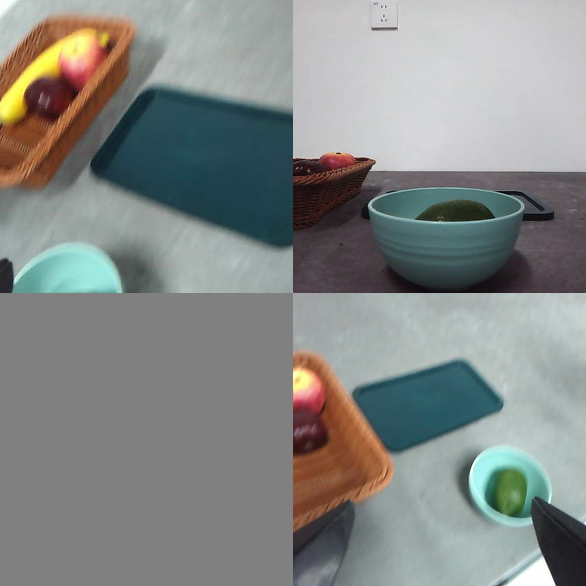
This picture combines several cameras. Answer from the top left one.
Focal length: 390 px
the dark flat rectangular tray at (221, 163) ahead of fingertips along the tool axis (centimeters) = 30.7
